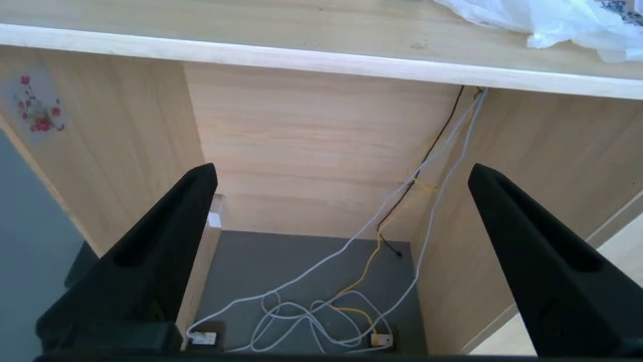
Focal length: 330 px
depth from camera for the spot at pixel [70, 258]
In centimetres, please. Approx. 117.5 centimetres.
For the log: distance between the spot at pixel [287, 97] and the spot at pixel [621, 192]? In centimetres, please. Approx. 69.6 centimetres.
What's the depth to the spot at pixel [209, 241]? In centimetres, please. Approx. 115.7 centimetres.
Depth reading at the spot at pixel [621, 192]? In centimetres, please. Approx. 46.5 centimetres.
